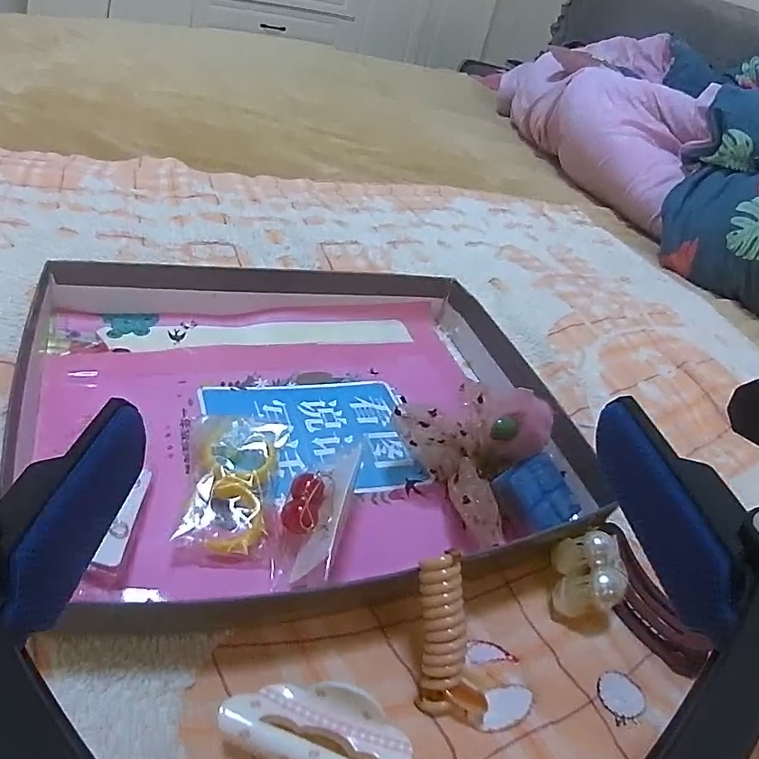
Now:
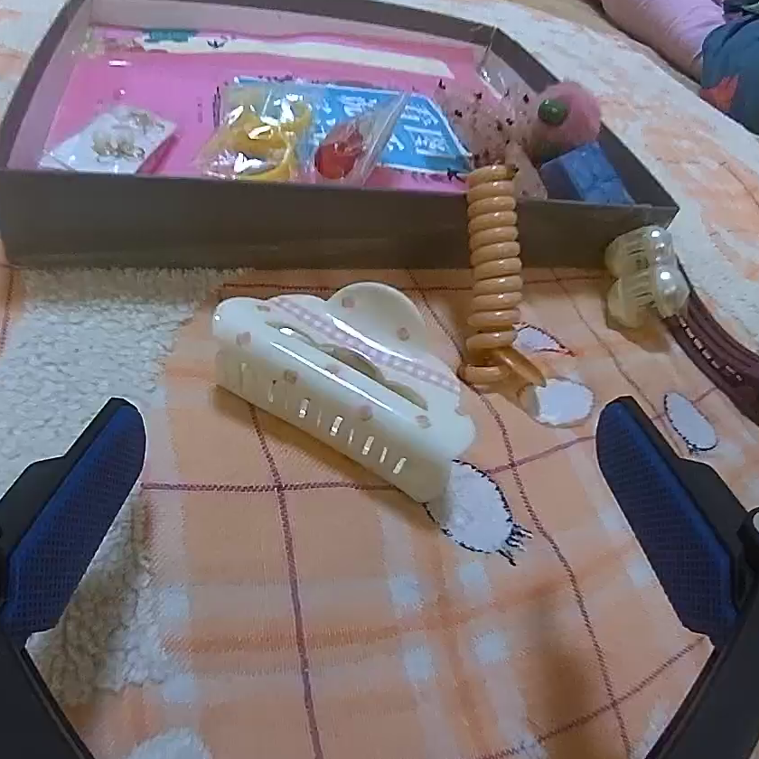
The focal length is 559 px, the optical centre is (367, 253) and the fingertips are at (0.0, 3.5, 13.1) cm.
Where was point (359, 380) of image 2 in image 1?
out of view
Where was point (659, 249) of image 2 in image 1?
[600, 554]
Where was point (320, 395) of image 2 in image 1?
out of view
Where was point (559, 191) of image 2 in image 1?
[509, 507]
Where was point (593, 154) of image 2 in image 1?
[541, 467]
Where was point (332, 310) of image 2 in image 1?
[309, 698]
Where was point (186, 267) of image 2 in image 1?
[182, 633]
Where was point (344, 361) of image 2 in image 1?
[321, 744]
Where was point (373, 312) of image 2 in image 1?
[341, 702]
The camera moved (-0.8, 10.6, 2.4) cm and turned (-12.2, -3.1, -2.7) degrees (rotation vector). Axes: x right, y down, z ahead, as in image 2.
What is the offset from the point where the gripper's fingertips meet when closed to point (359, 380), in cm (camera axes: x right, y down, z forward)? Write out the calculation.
Same point in image 1: out of view, so can't triangulate
Depth ≈ 13.7 cm
Right of the camera = (x - centre x) * depth / focal length = (359 - 367) * 13.7 / 559 = -0.2 cm
Down from the camera = (y - centre y) * depth / focal length = (380 - 253) * 13.7 / 559 = 3.1 cm
From the fingertips = (right, down, depth) - fingertips = (-0.2, 3.1, 13.7) - (0.0, 3.5, 13.1) = (-0.2, -0.4, 0.6) cm
Between the fingers? maybe
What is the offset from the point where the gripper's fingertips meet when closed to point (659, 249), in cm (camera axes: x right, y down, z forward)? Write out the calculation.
Same point in image 1: (600, 554)
Lens distortion: too large to triangulate
Depth ≈ 22.6 cm
Right of the camera ≈ 13.1 cm
Down from the camera ≈ -0.2 cm
From the fingertips = (right, down, depth) - fingertips = (13.1, -0.2, 22.6) - (0.0, 3.5, 13.1) = (13.1, -3.7, 9.5) cm
Between the fingers? no
